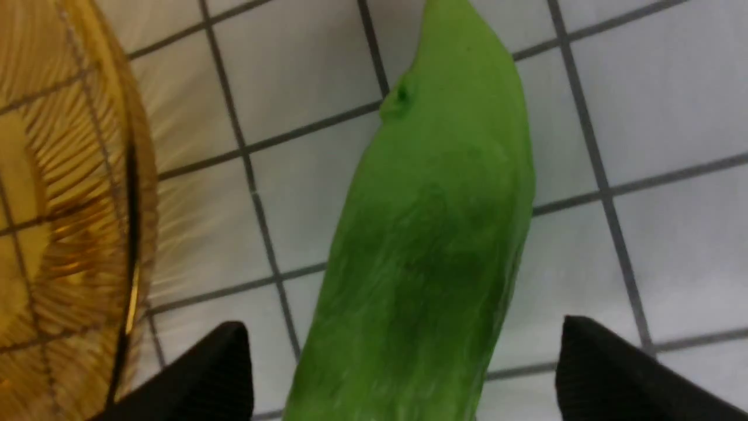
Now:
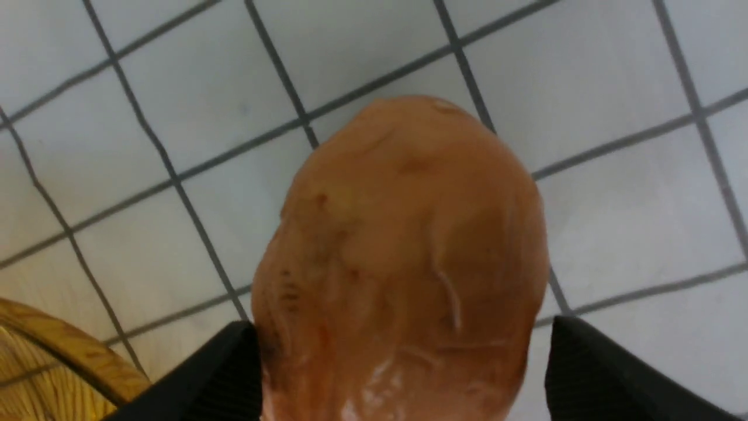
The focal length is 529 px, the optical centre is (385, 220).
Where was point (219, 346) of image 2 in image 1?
on the gripper
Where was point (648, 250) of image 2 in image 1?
out of view
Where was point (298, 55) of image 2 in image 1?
out of view
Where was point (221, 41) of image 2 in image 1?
out of view
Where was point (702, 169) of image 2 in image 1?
out of view
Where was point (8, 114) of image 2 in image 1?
out of view
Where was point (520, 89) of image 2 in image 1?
out of view
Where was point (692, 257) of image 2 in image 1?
out of view
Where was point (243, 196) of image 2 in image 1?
out of view
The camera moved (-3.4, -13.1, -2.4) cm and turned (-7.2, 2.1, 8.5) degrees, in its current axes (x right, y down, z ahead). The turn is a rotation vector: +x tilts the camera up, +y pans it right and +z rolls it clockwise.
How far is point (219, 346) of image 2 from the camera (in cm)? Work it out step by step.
Match in image 1: it moves with the camera, so can't triangulate
Estimated depth ≈ 10.2 cm
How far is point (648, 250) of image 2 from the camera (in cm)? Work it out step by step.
Match in image 1: out of view, so can't triangulate
Estimated depth ≈ 14.2 cm
